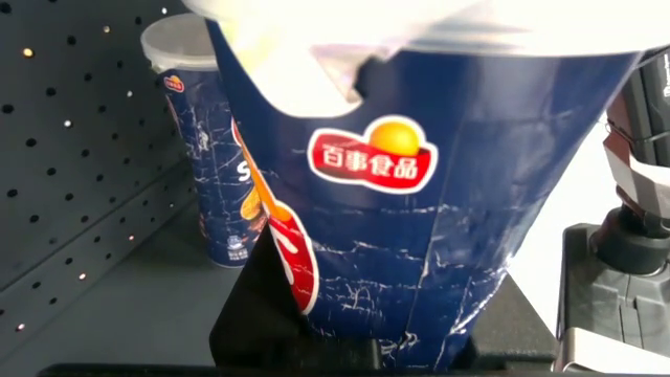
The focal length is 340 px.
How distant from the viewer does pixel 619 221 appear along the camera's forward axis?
47.3cm

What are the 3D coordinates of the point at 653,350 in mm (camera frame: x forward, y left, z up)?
(401, -376, -184)

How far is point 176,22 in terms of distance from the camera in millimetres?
208

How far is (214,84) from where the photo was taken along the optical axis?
0.194m

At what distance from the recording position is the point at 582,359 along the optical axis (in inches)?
15.52

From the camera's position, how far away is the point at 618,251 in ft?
1.544

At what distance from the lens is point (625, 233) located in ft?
1.511

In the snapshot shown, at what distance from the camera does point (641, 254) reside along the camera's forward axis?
1.487ft

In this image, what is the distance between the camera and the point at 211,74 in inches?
7.51

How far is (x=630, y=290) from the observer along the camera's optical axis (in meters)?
0.458
